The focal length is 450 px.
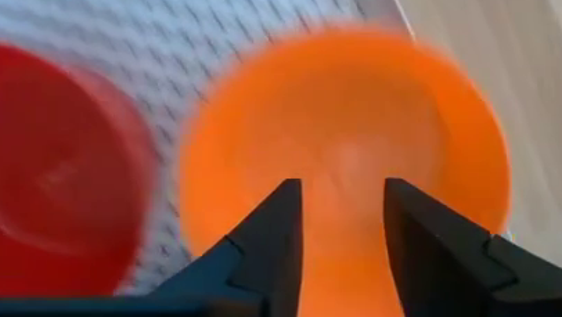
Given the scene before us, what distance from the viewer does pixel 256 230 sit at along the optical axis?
79 mm

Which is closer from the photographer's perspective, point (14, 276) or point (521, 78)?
point (521, 78)

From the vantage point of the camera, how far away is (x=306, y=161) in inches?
7.82

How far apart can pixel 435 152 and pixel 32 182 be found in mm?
187

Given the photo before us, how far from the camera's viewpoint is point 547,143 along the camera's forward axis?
0.193 m

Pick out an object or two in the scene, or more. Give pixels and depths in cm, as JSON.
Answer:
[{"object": "orange bowl", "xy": [342, 162], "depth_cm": 19.7}]

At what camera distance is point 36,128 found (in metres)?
0.215

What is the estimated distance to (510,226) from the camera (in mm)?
207

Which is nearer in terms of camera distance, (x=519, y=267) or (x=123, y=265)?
(x=519, y=267)

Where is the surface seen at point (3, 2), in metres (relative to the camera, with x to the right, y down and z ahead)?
(-0.120, -0.068, 0.199)

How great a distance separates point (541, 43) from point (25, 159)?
0.239m

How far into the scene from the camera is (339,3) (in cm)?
18.4

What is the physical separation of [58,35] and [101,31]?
0.065 ft

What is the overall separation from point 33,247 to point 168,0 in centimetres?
13.8

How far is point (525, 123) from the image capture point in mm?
192

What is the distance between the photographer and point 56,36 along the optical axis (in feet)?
0.658

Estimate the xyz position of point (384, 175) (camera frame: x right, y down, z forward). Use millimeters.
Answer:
(46, 7, 197)

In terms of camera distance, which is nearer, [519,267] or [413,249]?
[519,267]
